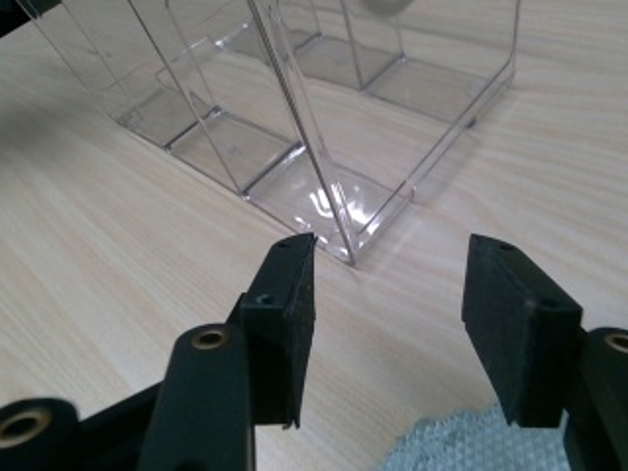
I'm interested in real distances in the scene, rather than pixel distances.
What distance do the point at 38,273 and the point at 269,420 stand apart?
0.742 feet

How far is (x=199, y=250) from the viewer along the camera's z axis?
225mm

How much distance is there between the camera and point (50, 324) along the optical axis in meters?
0.223

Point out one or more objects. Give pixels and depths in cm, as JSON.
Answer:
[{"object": "organiser", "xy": [326, 118], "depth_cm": 26.2}]

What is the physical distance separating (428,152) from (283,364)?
0.175 metres

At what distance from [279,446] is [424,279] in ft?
0.282

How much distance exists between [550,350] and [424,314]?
0.102m

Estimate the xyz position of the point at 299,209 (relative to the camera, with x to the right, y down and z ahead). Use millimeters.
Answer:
(-7, -14, 222)

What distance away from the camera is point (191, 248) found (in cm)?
22.7

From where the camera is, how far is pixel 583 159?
19.0 centimetres

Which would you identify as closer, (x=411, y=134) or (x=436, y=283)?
(x=436, y=283)

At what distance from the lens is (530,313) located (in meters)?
0.068

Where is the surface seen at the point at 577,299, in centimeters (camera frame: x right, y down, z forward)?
(10.1, 2.4, 15.4)

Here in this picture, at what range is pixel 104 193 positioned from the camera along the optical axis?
27.7 centimetres

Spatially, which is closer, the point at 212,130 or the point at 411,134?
the point at 411,134

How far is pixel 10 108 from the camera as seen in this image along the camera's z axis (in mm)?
388

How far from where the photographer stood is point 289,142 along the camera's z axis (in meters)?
0.257

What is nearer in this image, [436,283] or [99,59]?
[436,283]
